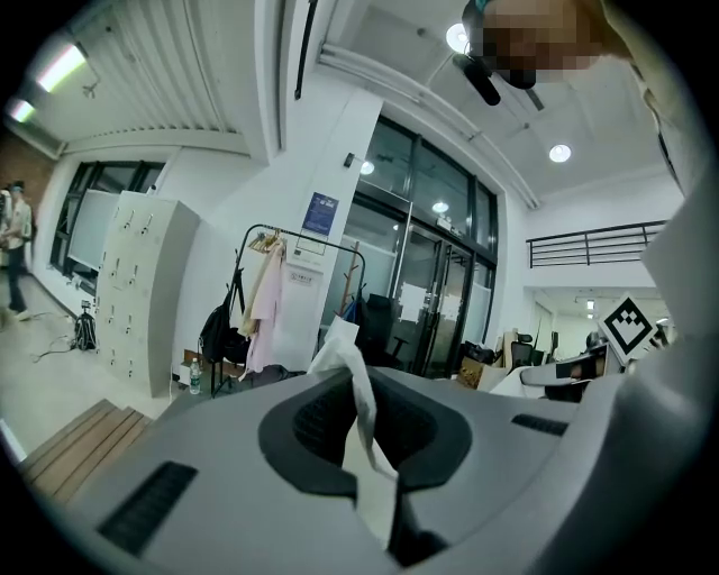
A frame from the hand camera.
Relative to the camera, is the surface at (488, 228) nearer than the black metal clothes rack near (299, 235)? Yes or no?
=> no
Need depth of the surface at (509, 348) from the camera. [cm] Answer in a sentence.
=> The surface at (509, 348) lies at roughly 300.9cm from the camera.
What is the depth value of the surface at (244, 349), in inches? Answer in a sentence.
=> Looking through the camera, the surface at (244, 349) is about 44.5in away.
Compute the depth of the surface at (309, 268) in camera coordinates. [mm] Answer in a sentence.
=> The estimated depth of the surface at (309, 268) from the camera is 1750mm.
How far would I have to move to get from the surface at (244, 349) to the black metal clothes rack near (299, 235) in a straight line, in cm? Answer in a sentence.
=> The surface at (244, 349) and the black metal clothes rack near (299, 235) are 102.8cm apart.
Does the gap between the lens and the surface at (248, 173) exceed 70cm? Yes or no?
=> yes
